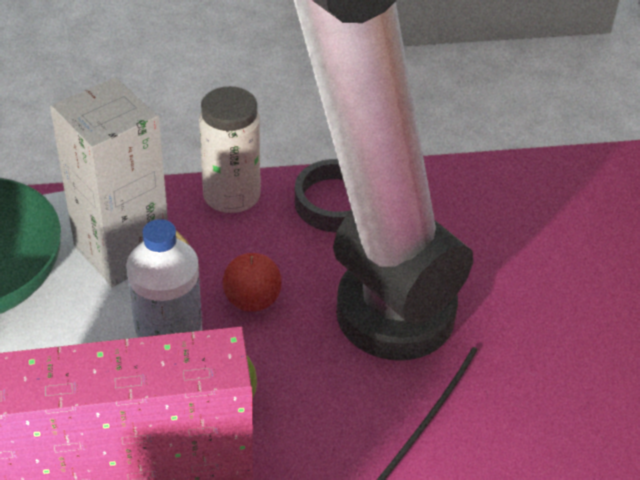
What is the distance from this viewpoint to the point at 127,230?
3.881 feet

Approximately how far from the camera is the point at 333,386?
1.146 meters

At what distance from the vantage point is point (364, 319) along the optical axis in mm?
1160

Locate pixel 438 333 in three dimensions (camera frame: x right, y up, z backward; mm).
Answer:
(116, -91, -1156)

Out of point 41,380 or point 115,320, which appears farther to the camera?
point 115,320

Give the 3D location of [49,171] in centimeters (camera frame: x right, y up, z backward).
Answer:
(-56.2, 14.2, -245.9)

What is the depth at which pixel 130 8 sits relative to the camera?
2.860 m

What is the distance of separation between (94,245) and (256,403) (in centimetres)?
23.8

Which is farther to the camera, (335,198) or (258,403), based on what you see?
(335,198)

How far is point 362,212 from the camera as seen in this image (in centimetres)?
103.6

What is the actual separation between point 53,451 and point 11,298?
0.775 ft

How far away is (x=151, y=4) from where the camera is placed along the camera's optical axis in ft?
9.429

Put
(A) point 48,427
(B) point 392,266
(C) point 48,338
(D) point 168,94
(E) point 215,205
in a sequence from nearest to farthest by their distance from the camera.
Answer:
(A) point 48,427 → (B) point 392,266 → (C) point 48,338 → (E) point 215,205 → (D) point 168,94

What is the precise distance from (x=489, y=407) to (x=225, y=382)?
31.6 cm

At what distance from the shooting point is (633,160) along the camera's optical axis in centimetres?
138.5

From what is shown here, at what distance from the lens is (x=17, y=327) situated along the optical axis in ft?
3.878

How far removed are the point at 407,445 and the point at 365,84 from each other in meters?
0.375
